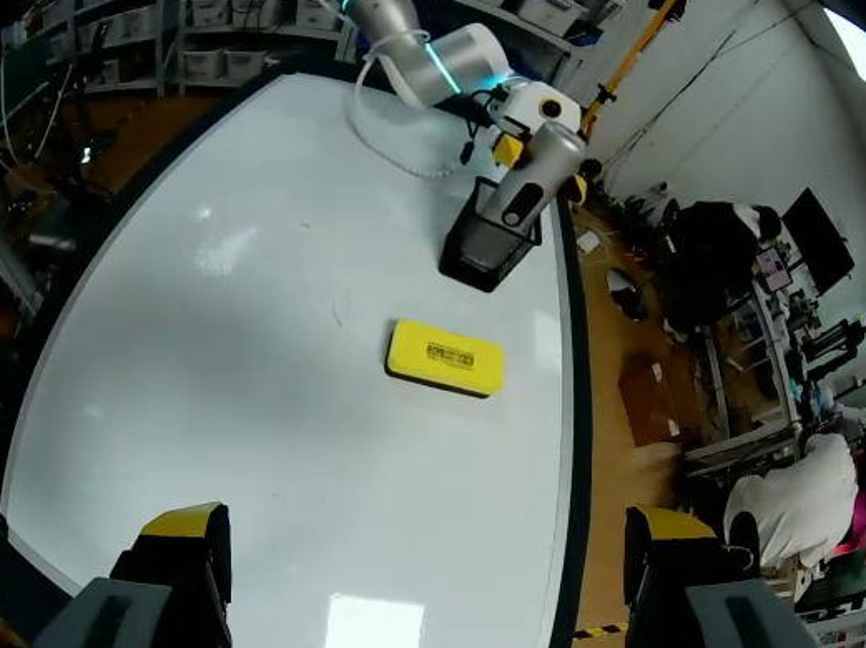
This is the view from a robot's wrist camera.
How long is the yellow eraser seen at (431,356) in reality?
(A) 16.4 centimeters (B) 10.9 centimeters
B

